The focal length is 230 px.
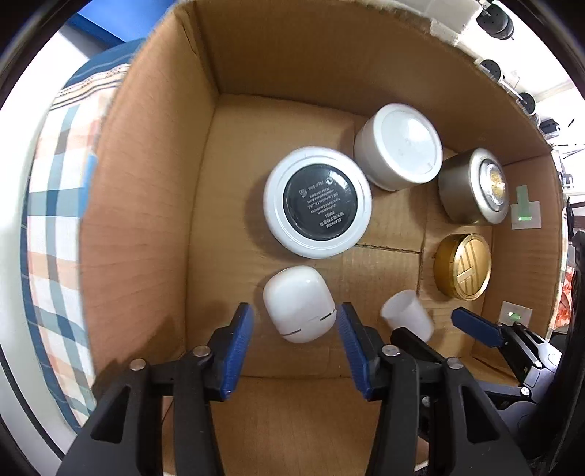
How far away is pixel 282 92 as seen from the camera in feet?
0.492

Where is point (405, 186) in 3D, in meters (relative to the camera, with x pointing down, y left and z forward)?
(-0.049, -0.088, 0.157)

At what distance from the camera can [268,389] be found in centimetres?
15.3

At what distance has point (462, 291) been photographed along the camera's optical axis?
157 millimetres

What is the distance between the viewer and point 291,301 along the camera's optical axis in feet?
0.476

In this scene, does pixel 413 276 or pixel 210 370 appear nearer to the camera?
pixel 210 370

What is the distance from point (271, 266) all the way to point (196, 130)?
0.114m

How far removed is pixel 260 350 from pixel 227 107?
0.657ft

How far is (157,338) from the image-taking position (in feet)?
0.354

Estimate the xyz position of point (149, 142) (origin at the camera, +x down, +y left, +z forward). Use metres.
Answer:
(-0.050, 0.068, 0.081)

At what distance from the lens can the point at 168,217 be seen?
4.63 inches

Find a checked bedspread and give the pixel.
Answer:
(55, 190)

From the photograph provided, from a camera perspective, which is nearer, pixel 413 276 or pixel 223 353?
pixel 223 353

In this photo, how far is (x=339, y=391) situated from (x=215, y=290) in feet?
0.426

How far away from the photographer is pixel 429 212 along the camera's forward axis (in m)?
0.181

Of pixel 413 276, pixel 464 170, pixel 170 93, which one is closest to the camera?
pixel 170 93

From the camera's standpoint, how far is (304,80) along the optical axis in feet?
0.437

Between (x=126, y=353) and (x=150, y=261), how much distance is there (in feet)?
0.164
